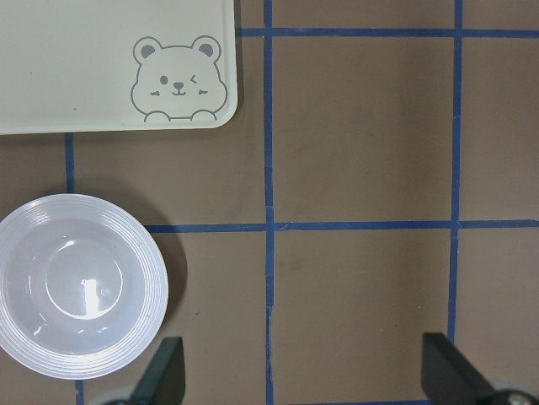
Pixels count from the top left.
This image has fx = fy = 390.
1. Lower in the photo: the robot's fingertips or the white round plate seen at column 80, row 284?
the robot's fingertips
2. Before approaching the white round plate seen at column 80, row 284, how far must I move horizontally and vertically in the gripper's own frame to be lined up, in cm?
left: 25.0; down: 8.0
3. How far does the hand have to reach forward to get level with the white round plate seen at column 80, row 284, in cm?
31.8
